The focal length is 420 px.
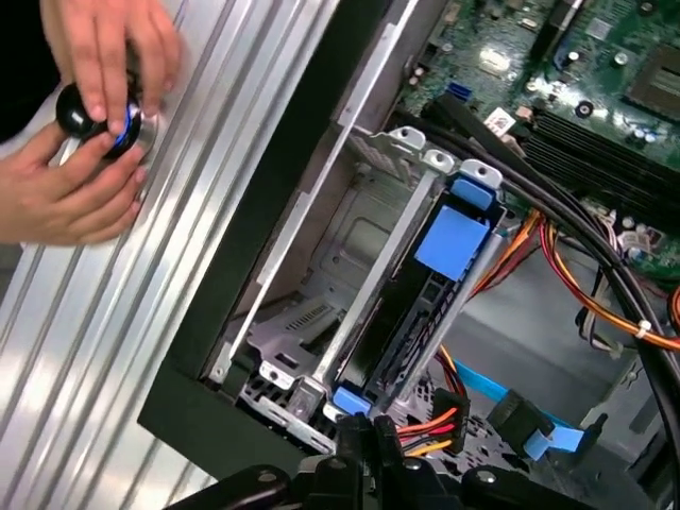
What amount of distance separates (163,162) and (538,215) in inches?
12.24

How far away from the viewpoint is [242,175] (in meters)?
0.360

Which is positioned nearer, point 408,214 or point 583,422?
point 408,214

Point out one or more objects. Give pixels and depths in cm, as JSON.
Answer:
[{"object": "drive cage", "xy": [320, 267], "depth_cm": 34.7}, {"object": "black knob", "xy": [73, 111], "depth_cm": 33.3}]

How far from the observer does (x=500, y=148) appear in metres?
0.235

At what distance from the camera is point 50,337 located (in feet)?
1.331

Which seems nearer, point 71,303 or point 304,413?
point 304,413

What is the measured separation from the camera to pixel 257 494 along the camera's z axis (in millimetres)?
96

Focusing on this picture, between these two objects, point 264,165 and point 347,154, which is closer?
point 264,165

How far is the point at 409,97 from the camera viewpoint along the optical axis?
12.31 inches

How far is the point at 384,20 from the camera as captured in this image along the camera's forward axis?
0.543ft

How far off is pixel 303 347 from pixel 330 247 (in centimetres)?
12.7

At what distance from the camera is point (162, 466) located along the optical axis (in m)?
0.393

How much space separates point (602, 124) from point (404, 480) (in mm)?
288

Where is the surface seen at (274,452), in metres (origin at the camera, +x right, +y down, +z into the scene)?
(-0.029, 0.084, 0.182)

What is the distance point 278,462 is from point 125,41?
33.4cm

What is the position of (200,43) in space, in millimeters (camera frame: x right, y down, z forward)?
(-122, -189, 364)

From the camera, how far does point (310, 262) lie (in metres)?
0.347
